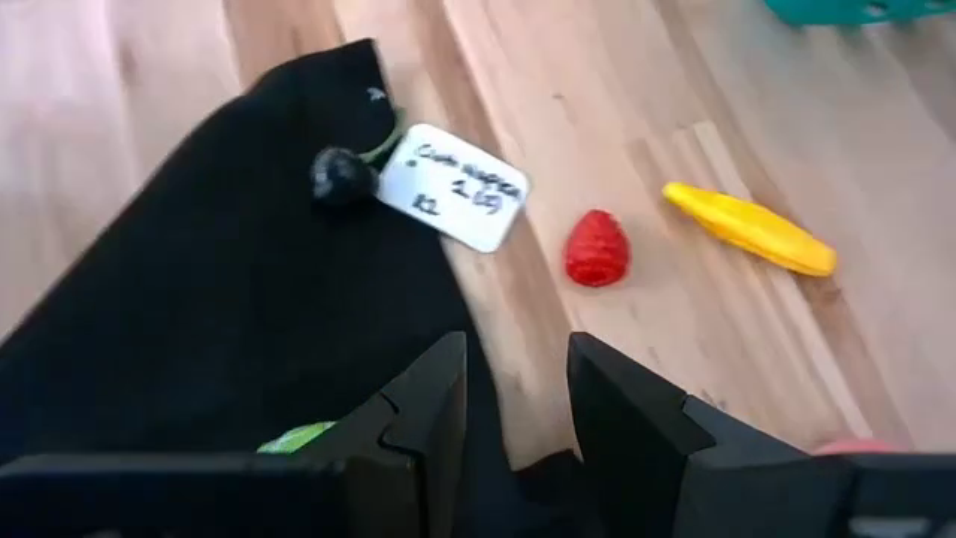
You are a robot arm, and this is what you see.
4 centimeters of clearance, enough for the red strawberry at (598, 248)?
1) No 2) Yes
2)
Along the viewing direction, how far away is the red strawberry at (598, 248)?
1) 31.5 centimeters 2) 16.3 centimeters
2)
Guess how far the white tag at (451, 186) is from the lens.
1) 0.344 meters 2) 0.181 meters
2)
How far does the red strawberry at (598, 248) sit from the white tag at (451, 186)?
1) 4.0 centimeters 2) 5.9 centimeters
2)
